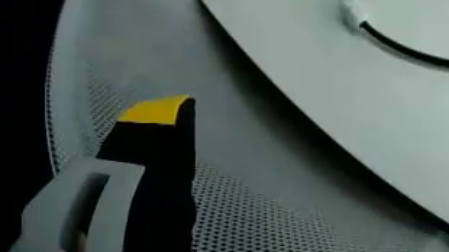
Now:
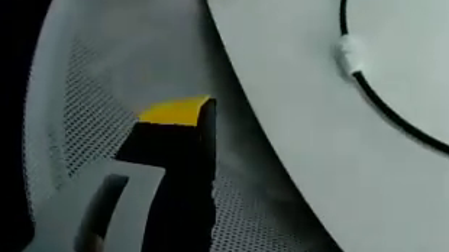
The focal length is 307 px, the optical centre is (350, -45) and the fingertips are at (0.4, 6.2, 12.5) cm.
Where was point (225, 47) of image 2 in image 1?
[230, 35]
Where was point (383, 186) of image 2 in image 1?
[409, 109]
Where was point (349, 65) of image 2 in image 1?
[356, 18]
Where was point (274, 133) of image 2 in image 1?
[295, 91]
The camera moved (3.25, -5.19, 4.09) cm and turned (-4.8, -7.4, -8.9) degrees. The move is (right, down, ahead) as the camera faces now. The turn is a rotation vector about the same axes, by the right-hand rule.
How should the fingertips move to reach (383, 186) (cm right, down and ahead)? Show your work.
In image 1: (409, 109)
Lens distortion: too large to triangulate
Depth ≈ 16.4 cm
Right of the camera ≈ 2.2 cm
Down from the camera ≈ 15.6 cm
Offset = (right, down, depth) - fingertips = (2.2, 15.6, 16.4) - (0.4, 6.2, 12.5) = (1.8, 9.4, 3.9) cm
Between the fingers? no
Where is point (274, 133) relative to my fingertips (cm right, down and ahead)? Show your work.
In image 1: (295, 91)
Lens distortion: too large to triangulate
Depth ≈ 21.1 cm
Right of the camera ≈ -6.1 cm
Down from the camera ≈ 14.3 cm
Offset = (right, down, depth) - fingertips = (-6.1, 14.3, 21.1) - (0.4, 6.2, 12.5) = (-6.5, 8.1, 8.6) cm
Between the fingers? no
